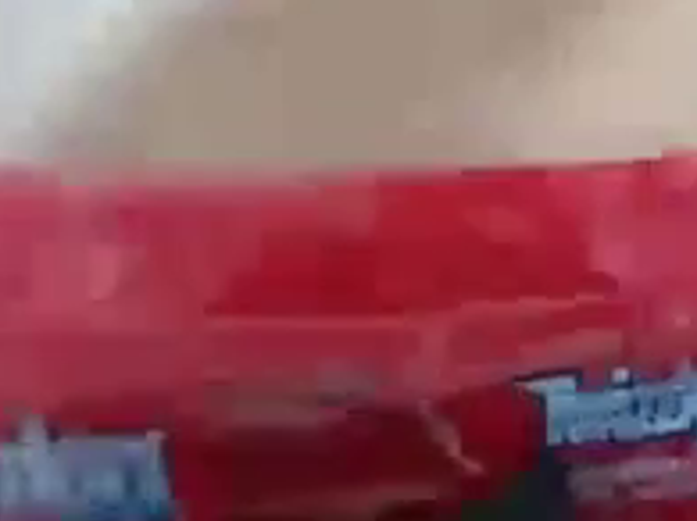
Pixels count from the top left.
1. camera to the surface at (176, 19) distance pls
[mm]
131
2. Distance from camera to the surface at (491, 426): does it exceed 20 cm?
Nope.
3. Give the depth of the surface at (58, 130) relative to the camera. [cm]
12.7
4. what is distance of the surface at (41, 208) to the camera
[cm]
12.4
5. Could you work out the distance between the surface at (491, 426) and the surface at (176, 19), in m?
0.054
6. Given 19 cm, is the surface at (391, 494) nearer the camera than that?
Yep.
